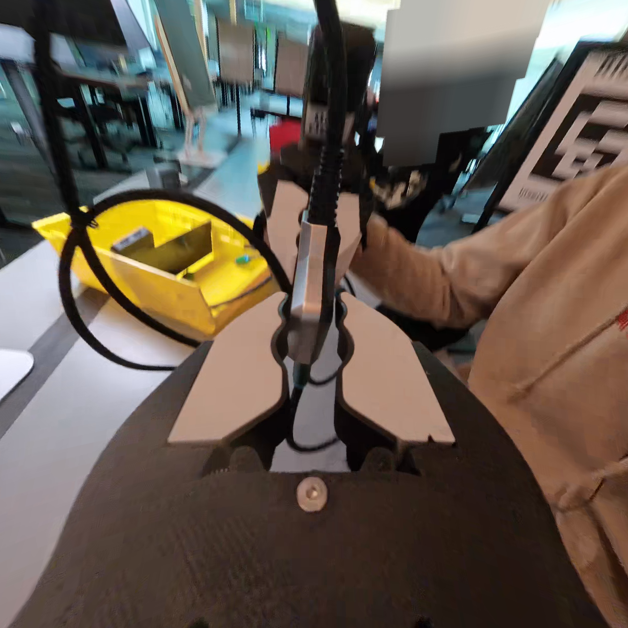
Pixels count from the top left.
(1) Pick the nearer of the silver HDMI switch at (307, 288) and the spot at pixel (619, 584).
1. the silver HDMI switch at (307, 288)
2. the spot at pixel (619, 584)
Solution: 1. the silver HDMI switch at (307, 288)
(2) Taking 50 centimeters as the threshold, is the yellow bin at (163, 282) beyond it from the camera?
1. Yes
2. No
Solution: 2. No
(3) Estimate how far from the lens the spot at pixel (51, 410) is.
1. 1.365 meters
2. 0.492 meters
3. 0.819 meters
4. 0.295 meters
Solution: 4. 0.295 meters
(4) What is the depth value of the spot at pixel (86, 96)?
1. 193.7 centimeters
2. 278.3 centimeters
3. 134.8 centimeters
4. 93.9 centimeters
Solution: 2. 278.3 centimeters
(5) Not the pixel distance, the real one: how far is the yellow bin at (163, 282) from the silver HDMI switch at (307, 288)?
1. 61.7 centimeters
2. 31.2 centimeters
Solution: 2. 31.2 centimeters
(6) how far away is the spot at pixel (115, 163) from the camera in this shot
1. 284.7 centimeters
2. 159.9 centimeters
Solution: 1. 284.7 centimeters
